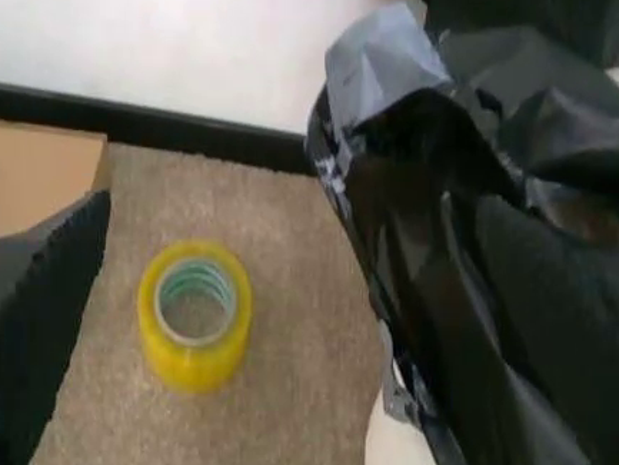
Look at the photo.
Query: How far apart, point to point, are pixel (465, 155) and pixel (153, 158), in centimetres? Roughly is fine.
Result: 48 centimetres
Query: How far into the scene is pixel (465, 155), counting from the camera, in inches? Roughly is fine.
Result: 11 inches
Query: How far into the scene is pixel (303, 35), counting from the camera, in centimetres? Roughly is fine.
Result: 56 centimetres
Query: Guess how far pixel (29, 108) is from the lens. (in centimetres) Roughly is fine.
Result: 59 centimetres
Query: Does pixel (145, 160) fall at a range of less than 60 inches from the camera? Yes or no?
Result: yes
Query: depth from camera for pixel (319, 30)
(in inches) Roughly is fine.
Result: 22 inches
